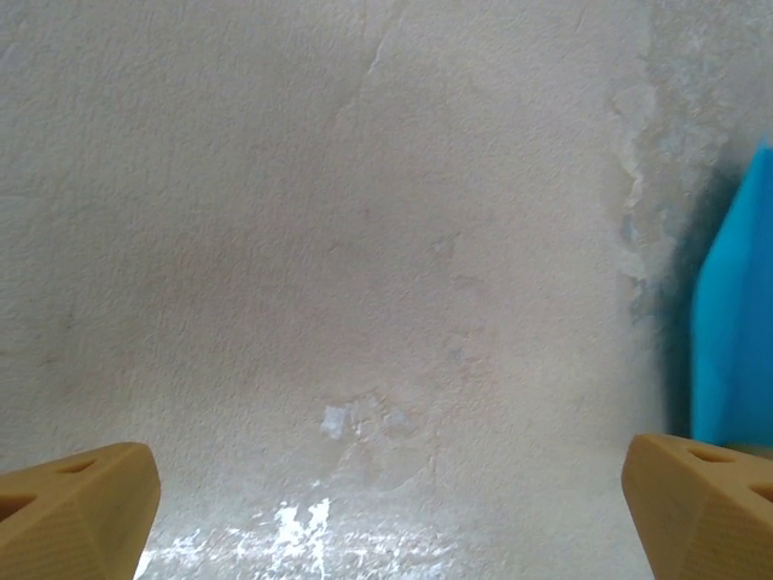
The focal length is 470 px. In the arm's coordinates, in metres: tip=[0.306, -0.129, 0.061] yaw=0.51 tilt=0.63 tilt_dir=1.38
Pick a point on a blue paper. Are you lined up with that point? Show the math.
Blue paper: pixel (733, 290)
Spot straight below the gripper: (318, 408)
Error right in the picture: about 0.170 m
Error up in the picture: about 0.036 m
Picture right, in the arm's axes = (cos(yaw), sin(yaw)) = (cos(0.51), sin(0.51)) = (0.873, 0.488)
Picture up, in the arm's axes = (-sin(yaw), cos(yaw)) = (-0.488, 0.873)
Move = error right * picture right + error up * picture up = 0.170 * (0.873, 0.488) + 0.036 * (-0.488, 0.873) = (0.131, 0.114) m
Target = tip + move = (0.306, -0.129) + (0.131, 0.114) = (0.437, -0.015) m
Distance to move = sqrt(0.131^2 + 0.114^2) = 0.174 m
Lined up (within 0.02 m)? 0.174 >= 0.02, so no
